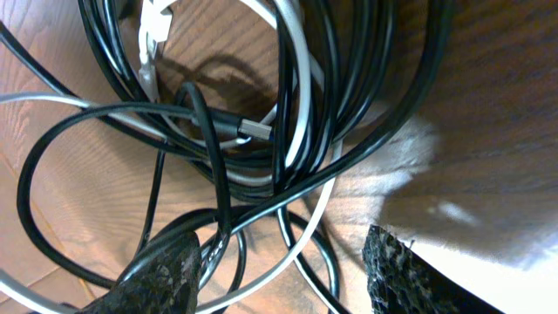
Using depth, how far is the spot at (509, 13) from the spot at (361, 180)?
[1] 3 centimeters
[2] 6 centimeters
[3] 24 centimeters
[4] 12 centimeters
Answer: 2
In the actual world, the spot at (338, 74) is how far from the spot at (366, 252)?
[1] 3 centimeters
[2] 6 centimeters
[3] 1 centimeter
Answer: 2
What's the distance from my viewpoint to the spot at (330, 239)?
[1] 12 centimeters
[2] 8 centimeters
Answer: 1
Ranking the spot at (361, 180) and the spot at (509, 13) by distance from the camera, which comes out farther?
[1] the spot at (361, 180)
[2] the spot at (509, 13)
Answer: 1
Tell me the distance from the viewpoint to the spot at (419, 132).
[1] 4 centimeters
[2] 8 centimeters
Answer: 2
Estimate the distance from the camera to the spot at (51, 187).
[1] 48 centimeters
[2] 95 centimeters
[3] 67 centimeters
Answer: 1
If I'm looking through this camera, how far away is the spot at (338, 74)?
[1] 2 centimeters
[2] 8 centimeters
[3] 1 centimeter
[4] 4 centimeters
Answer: 2
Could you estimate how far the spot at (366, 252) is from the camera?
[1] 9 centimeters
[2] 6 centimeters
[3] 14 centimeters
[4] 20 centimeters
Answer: 1
